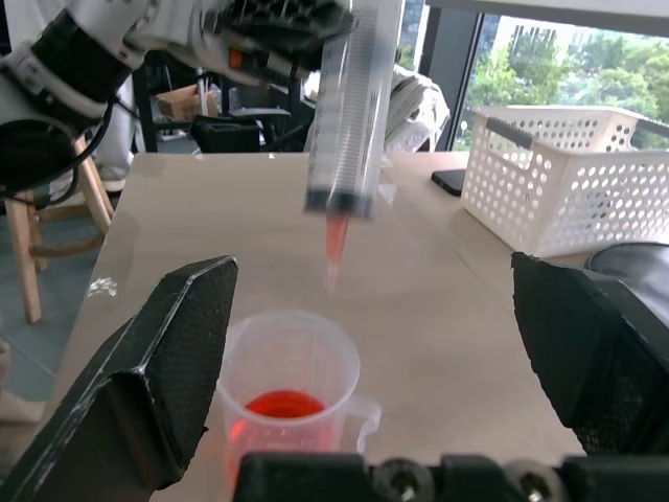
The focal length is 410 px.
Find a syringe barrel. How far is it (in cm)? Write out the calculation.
Position in the image: (359, 60)
Endpoints: (318, 101), (386, 110)
Apparent size = √((386 - 318)² + (110 - 101)²) = 69 px
True size ≈ 4.0 cm
Depth = focal length × true size / apparent size = 410 × 4.0 / 69 = 23.8 cm
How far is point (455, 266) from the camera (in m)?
0.426
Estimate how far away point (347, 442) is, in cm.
25.4
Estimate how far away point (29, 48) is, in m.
0.281
